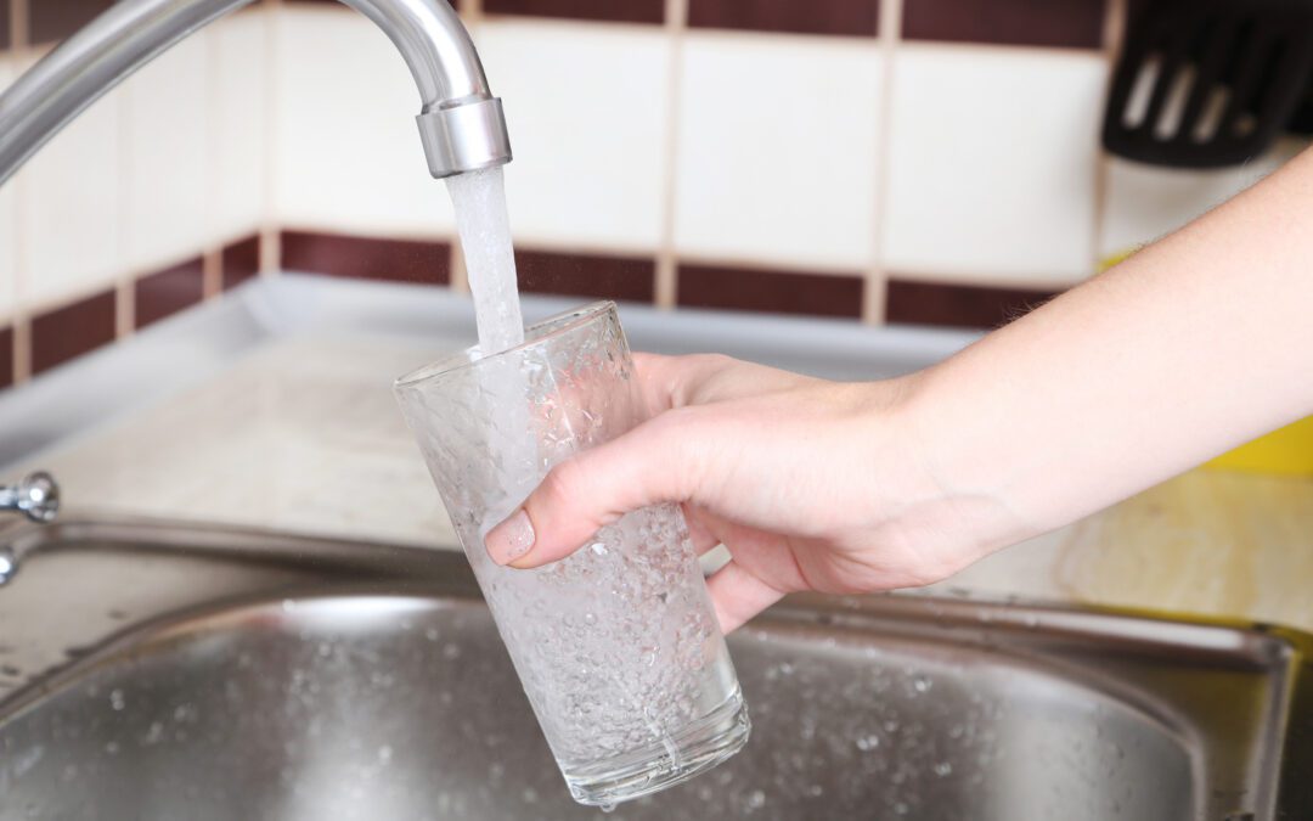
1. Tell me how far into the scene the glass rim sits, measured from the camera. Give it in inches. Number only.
27.7
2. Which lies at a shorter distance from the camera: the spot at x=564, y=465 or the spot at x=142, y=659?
spot at x=564, y=465
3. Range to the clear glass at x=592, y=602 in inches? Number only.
28.7
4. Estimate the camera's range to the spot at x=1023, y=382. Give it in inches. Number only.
29.2
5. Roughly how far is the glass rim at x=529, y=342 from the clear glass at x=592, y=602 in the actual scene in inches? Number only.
3.2
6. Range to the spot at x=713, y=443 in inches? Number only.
29.1
